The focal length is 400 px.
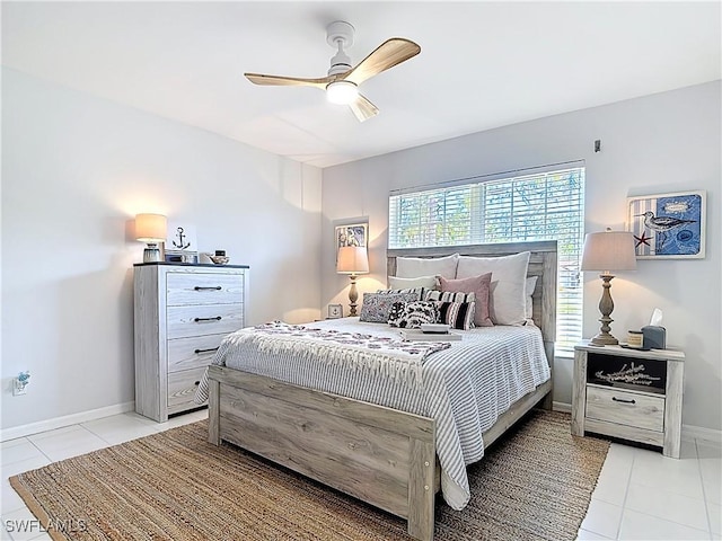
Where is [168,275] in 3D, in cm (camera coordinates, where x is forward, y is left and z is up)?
(304, 145, -4)

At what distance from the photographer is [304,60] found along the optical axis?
253 centimetres

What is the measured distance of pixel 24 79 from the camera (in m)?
2.75

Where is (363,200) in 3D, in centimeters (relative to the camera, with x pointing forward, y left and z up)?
(463, -3, 81)

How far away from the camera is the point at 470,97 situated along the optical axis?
3.04 metres

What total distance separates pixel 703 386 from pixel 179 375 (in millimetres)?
3766

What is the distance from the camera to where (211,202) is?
3.86 meters

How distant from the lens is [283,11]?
204 cm

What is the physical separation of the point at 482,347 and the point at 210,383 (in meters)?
1.69

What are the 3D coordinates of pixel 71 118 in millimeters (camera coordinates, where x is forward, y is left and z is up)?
(2969, 2135, 1120)

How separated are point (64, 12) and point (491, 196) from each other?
326cm

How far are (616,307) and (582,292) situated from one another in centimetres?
25

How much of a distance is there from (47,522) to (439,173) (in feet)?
12.4

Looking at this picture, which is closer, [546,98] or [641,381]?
[641,381]

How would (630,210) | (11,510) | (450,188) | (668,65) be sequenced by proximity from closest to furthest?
(11,510) < (668,65) < (630,210) < (450,188)

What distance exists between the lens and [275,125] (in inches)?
144

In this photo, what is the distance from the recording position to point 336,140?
4027 mm

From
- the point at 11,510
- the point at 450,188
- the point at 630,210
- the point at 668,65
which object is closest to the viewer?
the point at 11,510

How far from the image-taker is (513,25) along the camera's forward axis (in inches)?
84.7

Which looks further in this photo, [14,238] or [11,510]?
[14,238]

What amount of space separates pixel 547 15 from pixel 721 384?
2600mm

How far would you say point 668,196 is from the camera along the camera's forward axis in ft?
9.32

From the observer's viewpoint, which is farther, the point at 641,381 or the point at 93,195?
the point at 93,195
